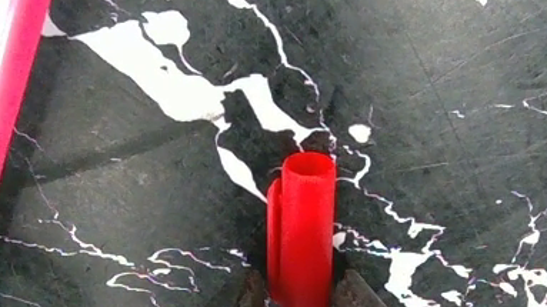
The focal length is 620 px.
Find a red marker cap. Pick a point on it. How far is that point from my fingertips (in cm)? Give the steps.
Where the fingertips would meet: at (296, 281), depth ≈ 14.9 cm
Red marker cap: at (302, 190), depth ≈ 12.4 cm
Ahead = object depth − fingertip depth = 12.4 − 14.9 = -2.5 cm
Right of the fingertips ≈ 0.2 cm
Down from the fingertips ≈ -2.1 cm
Total distance = √(ahead² + right² + down²) = √((-2.5)² + 0.2² + (-2.1)²) = 3.3 cm
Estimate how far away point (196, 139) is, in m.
0.127
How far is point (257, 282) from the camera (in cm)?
12.9
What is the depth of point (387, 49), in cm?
11.8
